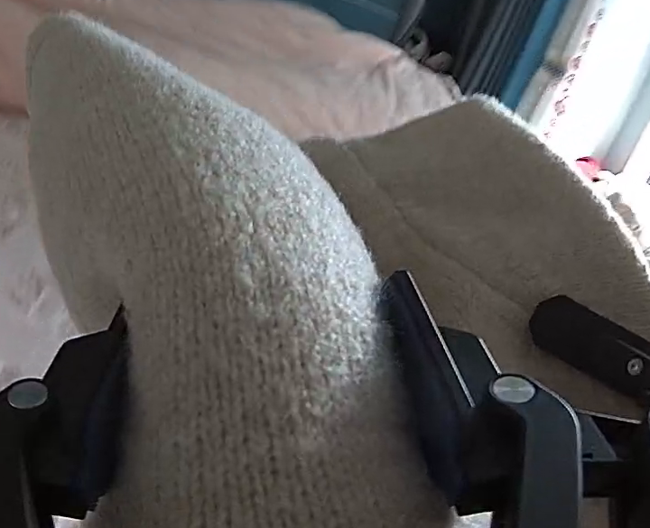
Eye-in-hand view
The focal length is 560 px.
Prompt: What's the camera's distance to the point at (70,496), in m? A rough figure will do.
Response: Around 0.07 meters.

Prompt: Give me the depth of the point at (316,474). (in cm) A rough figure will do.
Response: 8 centimeters or so.

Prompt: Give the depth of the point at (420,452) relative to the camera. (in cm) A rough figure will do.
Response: 9 centimeters or so.

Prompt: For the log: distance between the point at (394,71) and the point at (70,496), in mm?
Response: Just about 1696 millimeters.

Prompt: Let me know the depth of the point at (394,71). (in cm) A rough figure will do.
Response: It's about 163 centimeters away.

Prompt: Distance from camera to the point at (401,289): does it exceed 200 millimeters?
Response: Nope

